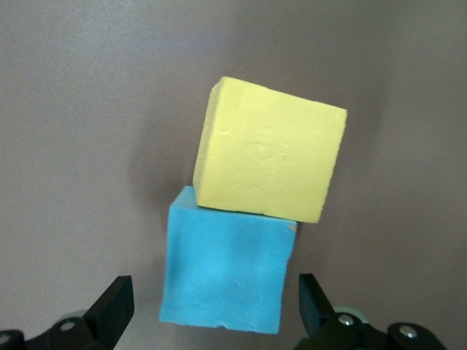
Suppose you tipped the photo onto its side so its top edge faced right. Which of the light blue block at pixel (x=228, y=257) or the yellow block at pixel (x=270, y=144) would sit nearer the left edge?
the light blue block
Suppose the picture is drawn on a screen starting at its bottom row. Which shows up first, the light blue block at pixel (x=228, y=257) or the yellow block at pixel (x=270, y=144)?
the light blue block
